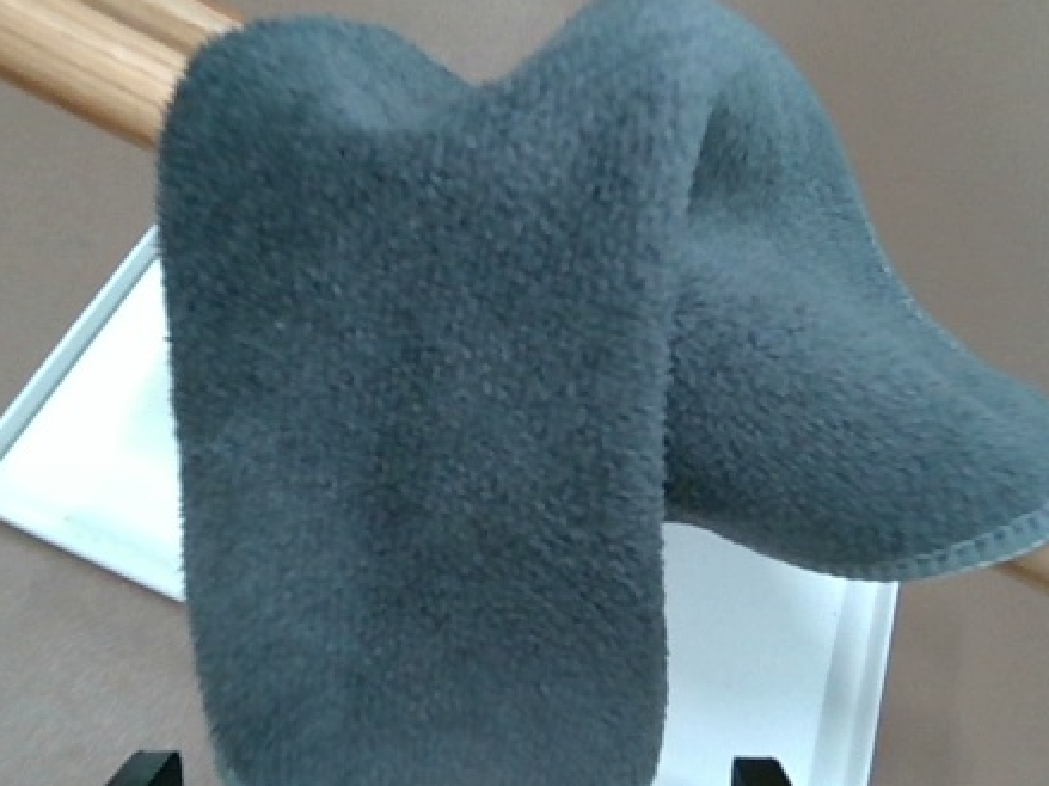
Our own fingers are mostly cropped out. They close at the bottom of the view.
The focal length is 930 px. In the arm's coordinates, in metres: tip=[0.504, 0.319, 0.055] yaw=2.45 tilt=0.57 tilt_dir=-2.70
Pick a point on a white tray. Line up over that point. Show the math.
White tray: pixel (780, 648)
Spot straight below the gripper: (460, 776)
Gap right in the picture ≈ 0.102 m
Gap up in the picture ≈ 0.037 m
Picture right, in the arm's axes = (cos(yaw), sin(yaw)) = (cos(2.45), sin(2.45)) = (-0.770, 0.638)
Picture up, in the arm's axes = (-sin(yaw), cos(yaw)) = (-0.638, -0.770)
Move = gap right × picture right + gap up × picture up = 0.102 × (-0.770, 0.638) + 0.037 × (-0.638, -0.770) = (-0.102, 0.037) m
Goal = tip + move = (0.504, 0.319) + (-0.102, 0.037) = (0.402, 0.356) m
Distance to move = √((-0.102)² + 0.037²) = 0.109 m
Lined up before the move (within 0.02 m)? 0.109 ≥ 0.02, so no
